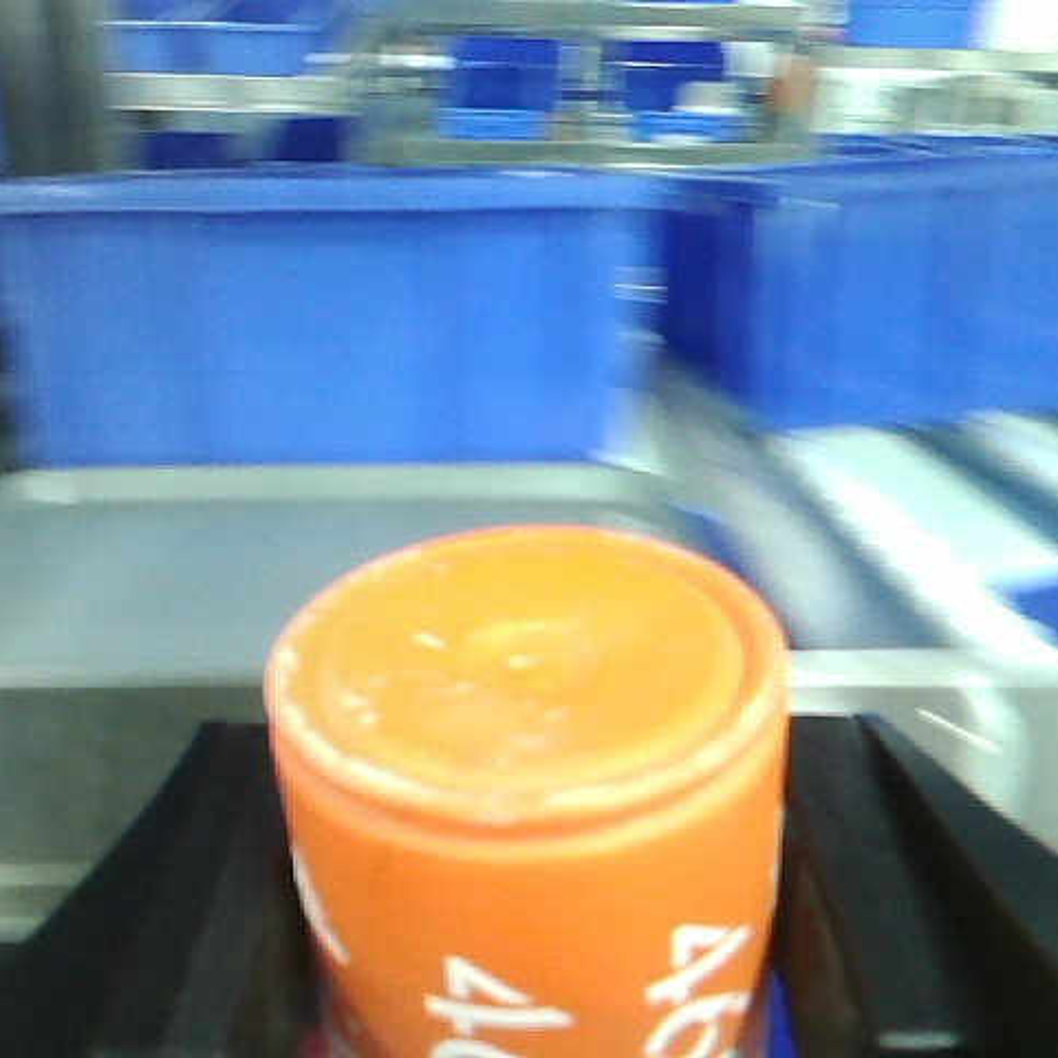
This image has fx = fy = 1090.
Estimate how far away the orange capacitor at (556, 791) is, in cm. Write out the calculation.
True size ≈ 4.0 cm
Edges: (281, 791), (783, 791)
Size in the image = 783 - 281 = 502 px
Depth = focal length × true size / size in the image = 1090 × 4.0 / 502 = 8.7 cm
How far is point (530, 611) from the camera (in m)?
0.10
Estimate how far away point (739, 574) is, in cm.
48.9
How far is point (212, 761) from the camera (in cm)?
10.4
